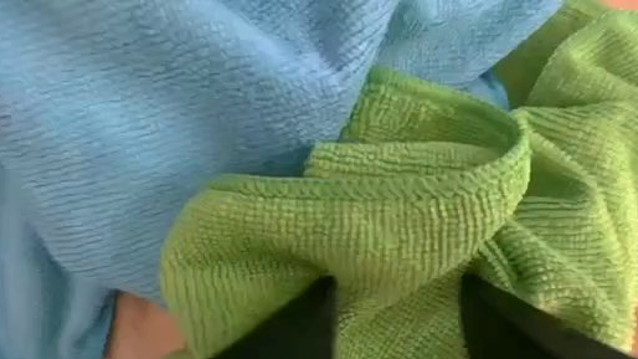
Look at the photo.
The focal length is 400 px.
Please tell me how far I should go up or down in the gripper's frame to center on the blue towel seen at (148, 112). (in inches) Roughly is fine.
Shift 2 inches up to line up.

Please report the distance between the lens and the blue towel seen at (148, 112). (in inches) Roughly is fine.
Close to 4 inches.

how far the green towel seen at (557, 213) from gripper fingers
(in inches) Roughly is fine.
2 inches in a straight line.

